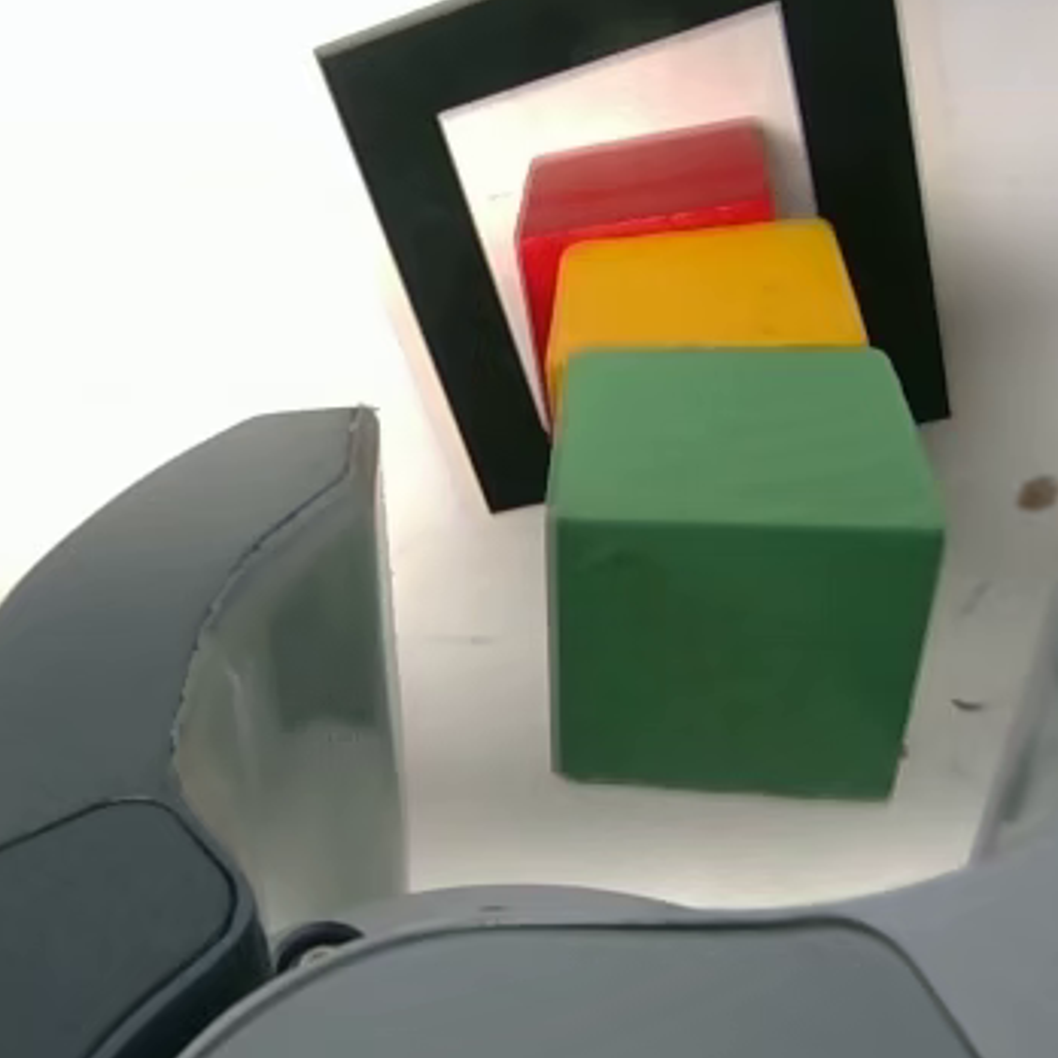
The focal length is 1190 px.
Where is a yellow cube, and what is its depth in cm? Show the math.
Position in the image: (749, 284)
Opposite edges: (552, 332), (842, 267)
Size in the image = sqrt((842 - 552)^2 + (332 - 267)^2) = 297 px
Actual size ≈ 4.2 cm
Depth = focal length * actual size / size in the image = 1190 * 4.2 / 297 = 16.8 cm
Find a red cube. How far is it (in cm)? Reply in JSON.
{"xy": [688, 177], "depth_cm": 19.5}
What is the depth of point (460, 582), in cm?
28.3
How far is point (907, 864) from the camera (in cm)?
31.0
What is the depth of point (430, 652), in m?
0.297
